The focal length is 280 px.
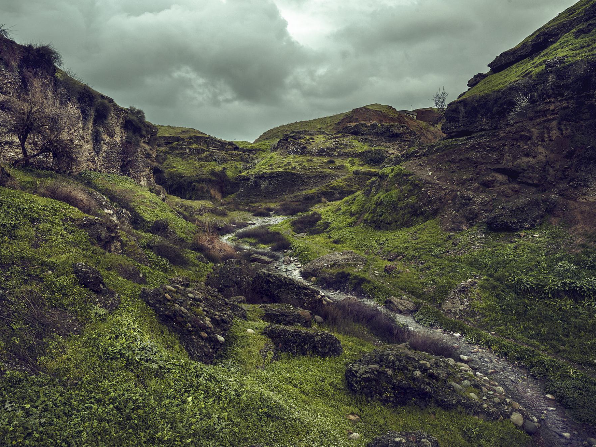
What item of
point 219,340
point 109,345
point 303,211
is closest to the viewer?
point 109,345

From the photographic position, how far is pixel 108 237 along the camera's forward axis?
11523 millimetres

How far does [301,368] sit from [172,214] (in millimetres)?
20482

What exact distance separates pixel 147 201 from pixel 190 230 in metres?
4.40

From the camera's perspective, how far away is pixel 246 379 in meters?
6.95

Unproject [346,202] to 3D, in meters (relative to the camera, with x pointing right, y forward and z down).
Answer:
(6.36, 36.01, -2.75)

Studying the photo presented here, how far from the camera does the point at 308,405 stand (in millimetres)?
6621

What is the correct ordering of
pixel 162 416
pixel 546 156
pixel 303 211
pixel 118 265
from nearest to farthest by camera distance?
pixel 162 416 < pixel 118 265 < pixel 546 156 < pixel 303 211

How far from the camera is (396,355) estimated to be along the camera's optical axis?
789cm

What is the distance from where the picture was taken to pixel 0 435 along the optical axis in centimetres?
400

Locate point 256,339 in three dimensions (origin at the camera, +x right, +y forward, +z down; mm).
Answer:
(-1298, 8889, 3672)

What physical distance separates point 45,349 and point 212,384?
334cm

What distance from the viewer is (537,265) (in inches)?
524

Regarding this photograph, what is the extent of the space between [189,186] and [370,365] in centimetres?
5576

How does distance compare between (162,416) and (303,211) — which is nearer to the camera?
(162,416)

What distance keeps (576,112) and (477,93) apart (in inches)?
356

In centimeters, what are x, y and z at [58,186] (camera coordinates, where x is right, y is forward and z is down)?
(-1143, 1364, -178)

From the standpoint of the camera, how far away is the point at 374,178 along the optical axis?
32453mm

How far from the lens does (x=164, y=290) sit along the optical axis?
28.9ft

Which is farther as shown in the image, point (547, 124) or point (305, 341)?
point (547, 124)

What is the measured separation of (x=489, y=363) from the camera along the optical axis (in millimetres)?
9977

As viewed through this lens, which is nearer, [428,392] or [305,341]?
[428,392]

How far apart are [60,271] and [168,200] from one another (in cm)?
3284
